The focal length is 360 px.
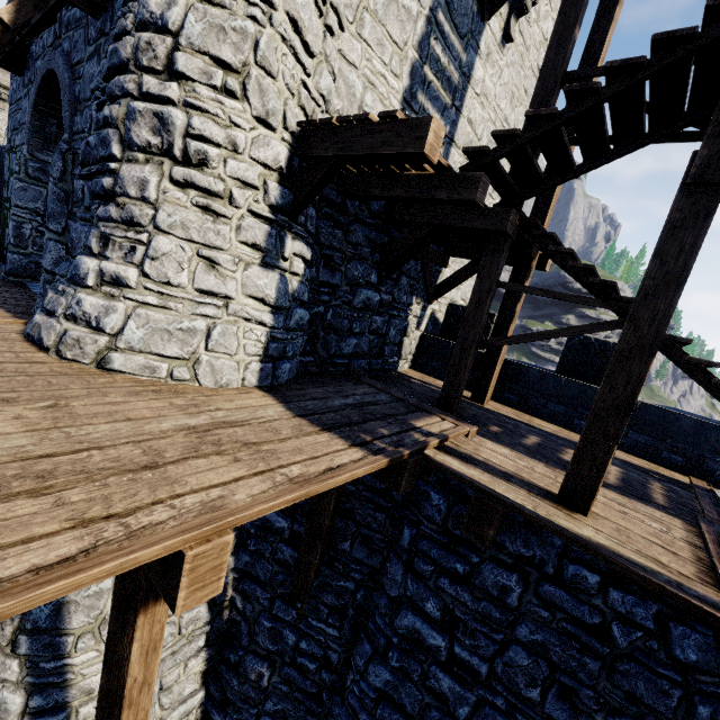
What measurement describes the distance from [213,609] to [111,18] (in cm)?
843

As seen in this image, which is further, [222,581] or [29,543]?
[222,581]

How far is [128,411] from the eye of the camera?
134 inches

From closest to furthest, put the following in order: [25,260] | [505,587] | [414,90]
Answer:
[505,587]
[414,90]
[25,260]

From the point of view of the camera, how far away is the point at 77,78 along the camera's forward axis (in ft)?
18.8

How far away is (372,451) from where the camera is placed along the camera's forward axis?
3898 millimetres

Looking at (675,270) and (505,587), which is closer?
(675,270)

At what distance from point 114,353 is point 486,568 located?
16.0 feet

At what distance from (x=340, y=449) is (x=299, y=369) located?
264 centimetres

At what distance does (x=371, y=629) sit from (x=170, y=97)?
676 centimetres

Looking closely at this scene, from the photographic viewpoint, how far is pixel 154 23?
12.7 ft

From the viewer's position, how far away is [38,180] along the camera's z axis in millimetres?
7914

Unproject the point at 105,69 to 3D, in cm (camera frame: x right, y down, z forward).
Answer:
(-303, -346, 429)

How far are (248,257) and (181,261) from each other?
2.50ft

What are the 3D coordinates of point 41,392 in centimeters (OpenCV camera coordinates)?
(-295, 30, 333)

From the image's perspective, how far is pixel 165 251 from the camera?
4.11 metres

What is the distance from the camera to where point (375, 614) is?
4.75m

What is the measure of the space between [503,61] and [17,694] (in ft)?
44.8

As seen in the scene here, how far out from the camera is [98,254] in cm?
430

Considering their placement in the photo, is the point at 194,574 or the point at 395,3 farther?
the point at 395,3

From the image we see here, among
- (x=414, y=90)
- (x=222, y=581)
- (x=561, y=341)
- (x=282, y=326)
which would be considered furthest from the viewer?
(x=561, y=341)

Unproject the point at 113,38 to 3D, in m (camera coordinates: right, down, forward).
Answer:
(-2.91, -3.78, 4.24)

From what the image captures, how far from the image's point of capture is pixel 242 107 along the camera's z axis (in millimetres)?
4086
